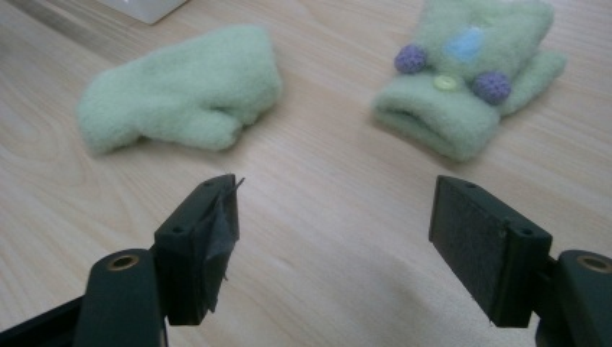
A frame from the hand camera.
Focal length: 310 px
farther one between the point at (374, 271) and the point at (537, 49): point at (537, 49)
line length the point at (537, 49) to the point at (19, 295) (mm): 291
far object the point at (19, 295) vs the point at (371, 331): point at (19, 295)
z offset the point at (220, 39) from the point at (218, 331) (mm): 60
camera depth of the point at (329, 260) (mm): 132
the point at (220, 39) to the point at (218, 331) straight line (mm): 153
